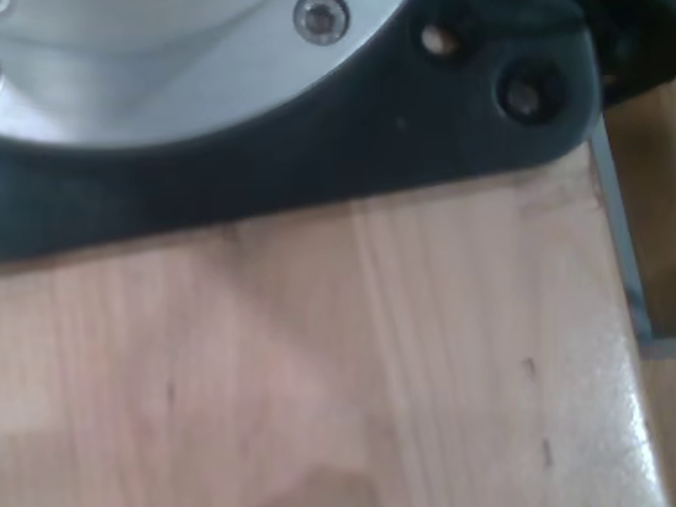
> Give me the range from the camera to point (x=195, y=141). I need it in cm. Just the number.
15.8
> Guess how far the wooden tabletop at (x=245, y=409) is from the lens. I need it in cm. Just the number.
17.3
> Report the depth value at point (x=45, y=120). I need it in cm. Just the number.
15.5
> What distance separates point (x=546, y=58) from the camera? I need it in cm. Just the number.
17.5
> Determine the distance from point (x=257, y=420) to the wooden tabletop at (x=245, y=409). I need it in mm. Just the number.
3
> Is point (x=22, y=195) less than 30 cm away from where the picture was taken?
Yes.
